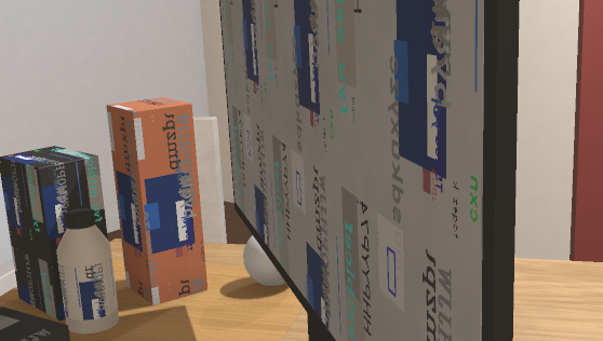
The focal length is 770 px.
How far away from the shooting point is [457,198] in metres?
0.303

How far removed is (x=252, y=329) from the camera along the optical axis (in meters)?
0.776

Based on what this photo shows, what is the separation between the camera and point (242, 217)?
796 mm

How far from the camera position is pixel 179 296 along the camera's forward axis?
86.2 centimetres

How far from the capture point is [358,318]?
0.446 m

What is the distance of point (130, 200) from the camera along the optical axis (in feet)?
2.771

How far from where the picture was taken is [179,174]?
837 millimetres

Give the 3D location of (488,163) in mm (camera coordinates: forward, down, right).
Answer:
(277, -2, 66)

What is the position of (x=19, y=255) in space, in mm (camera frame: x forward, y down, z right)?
(854, 95, -315)

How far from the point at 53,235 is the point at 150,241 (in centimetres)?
10.1

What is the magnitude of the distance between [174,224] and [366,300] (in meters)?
0.452

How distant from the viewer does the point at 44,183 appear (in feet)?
2.568
